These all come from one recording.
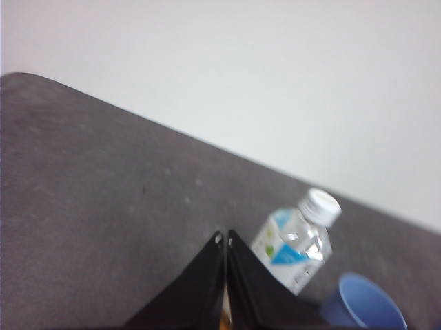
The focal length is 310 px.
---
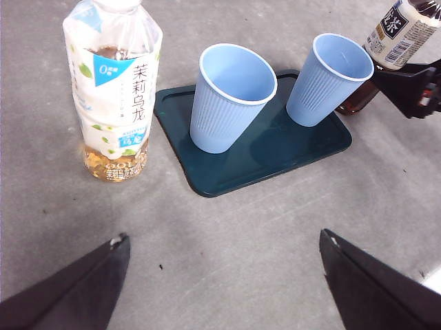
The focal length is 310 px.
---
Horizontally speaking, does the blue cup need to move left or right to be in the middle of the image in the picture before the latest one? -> left
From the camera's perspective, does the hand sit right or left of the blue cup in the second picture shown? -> left
